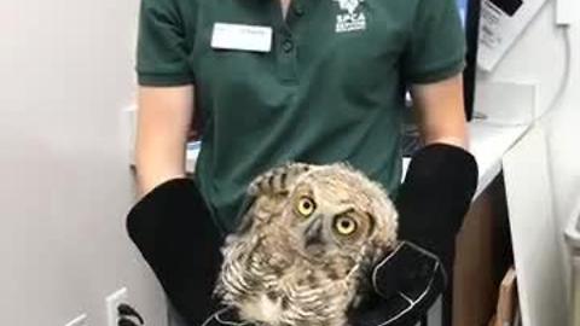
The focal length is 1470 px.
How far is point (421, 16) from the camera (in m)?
1.847
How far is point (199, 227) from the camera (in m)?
1.808
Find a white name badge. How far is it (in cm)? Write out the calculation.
Position in the image: (242, 38)
Opposite edges: (212, 35), (271, 39)
Size in the image = √((271 − 212)² + (39 − 35)²) = 59 px
Actual size ≈ 7.4 cm
Distance = focal length × actual size ÷ size in the image = 1470 × 7.4 ÷ 59 = 184.4 cm
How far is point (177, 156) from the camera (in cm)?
191.1
